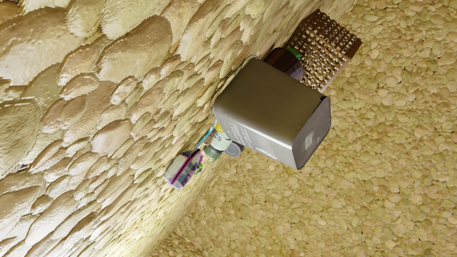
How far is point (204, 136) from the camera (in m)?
1.05
